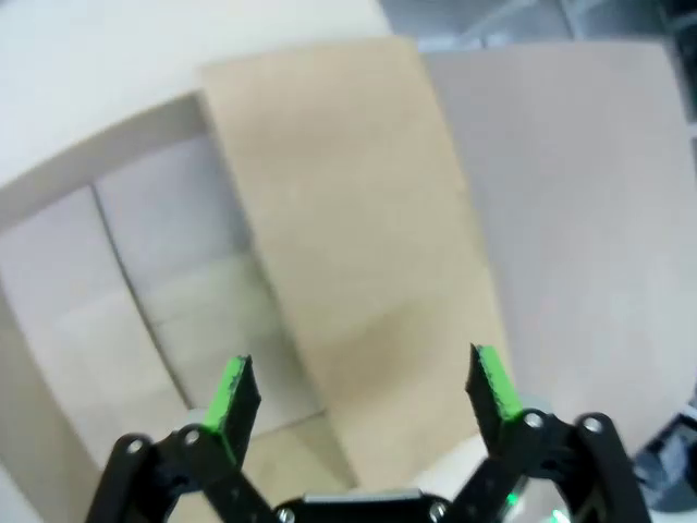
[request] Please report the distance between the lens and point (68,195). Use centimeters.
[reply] Looks like 24.9 centimeters.
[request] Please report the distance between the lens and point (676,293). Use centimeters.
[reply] Looks like 42.1 centimeters.
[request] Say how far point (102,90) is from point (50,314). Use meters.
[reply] It comes to 0.199 meters.
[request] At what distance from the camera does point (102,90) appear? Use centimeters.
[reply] 16.5 centimeters or so.
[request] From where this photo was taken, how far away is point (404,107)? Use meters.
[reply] I'd estimate 0.188 meters.
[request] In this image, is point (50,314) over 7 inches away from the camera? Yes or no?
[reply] Yes
